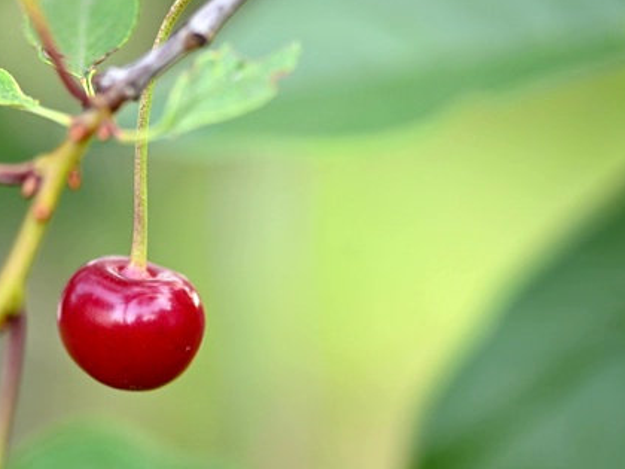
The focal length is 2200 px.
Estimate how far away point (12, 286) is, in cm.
31.7
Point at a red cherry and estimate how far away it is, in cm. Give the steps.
Position in the image: (130, 323)
Opposite edges: (60, 301), (200, 344)
Span in pixels = sqrt((200 - 60)^2 + (344 - 301)^2) = 146 px
True span ≈ 2.0 cm
Depth = focal length * true span / span in pixels = 2200 * 2.0 / 146 = 30.1 cm
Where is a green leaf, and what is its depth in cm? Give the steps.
Position in the image: (223, 88)
Opposite edges: (162, 116), (299, 54)
Span in pixels = sqrt((299 - 162)^2 + (116 - 54)^2) = 150 px
True span ≈ 2.0 cm
Depth = focal length * true span / span in pixels = 2200 * 2.0 / 150 = 29.3 cm
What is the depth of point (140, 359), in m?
0.293
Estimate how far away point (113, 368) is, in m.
0.292
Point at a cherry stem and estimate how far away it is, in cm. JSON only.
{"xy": [145, 116], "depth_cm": 28.3}
